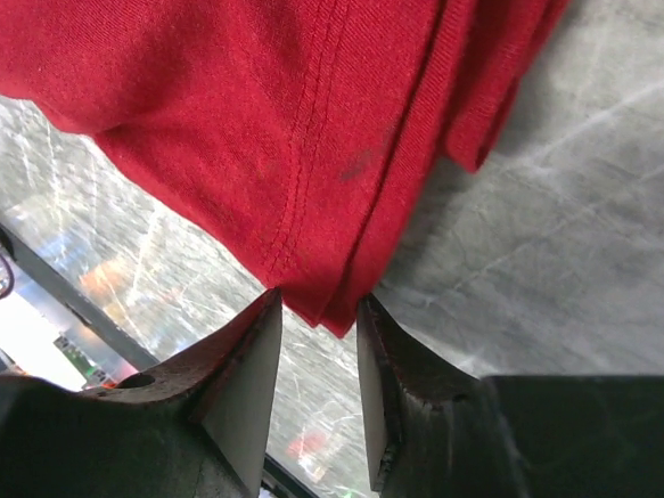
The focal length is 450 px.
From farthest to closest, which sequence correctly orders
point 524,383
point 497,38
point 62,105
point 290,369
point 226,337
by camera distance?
point 290,369 → point 62,105 → point 226,337 → point 497,38 → point 524,383

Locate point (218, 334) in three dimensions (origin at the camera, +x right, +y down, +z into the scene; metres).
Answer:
(-0.027, 0.020, 0.105)

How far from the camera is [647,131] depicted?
0.071 m

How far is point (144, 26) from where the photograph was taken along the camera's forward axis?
0.331ft

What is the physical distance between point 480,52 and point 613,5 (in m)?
0.019

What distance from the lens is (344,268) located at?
0.416 feet

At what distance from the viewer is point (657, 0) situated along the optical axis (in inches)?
2.37

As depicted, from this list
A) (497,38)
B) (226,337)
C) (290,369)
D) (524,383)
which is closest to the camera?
(524,383)

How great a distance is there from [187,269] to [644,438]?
0.230 meters

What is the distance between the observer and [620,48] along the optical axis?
2.59 inches

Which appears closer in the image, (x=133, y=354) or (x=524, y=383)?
(x=524, y=383)

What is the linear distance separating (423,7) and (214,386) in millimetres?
68

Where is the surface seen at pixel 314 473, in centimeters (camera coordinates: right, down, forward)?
(-1.4, 18.3, 36.3)

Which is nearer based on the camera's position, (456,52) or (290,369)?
(456,52)

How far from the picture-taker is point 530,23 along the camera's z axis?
0.063 m

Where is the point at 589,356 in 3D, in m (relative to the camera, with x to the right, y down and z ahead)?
(0.063, 0.026, 0.108)

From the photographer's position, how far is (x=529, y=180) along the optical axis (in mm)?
88

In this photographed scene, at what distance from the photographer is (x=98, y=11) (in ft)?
0.346

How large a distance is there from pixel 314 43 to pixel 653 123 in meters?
0.059

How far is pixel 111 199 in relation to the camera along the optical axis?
0.243 m

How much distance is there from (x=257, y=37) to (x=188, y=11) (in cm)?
1.9

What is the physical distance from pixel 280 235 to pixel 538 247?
0.237 feet

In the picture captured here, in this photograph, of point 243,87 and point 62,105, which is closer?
point 243,87
